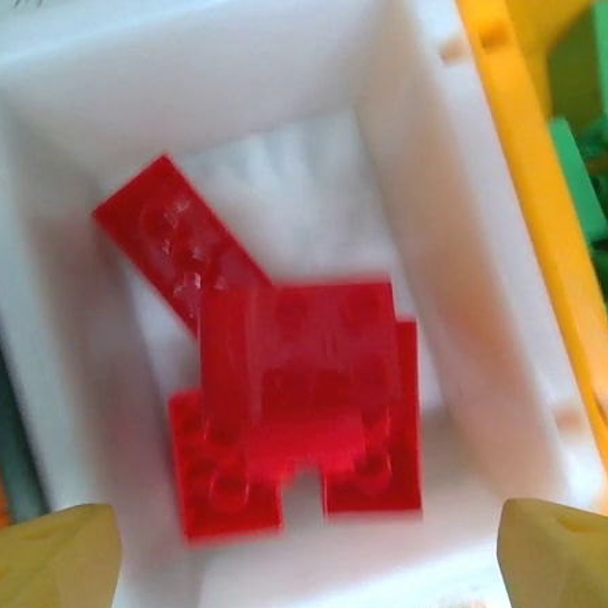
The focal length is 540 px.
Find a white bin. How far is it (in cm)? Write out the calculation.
Location: (501, 343)
Edges: (14, 378), (521, 220)
Span in the image = √((521 − 14)² + (378 − 220)²) = 531 px
Actual span ≈ 11.9 cm
Distance from the camera = focal length × actual span / span in the image = 540 × 11.9 / 531 = 12.1 cm
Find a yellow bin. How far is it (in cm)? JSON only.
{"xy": [513, 139], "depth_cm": 12.1}
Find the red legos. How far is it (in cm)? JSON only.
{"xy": [294, 400], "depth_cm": 13.7}
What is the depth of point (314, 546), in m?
0.17
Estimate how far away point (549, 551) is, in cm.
7.5
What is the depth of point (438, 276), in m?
0.16
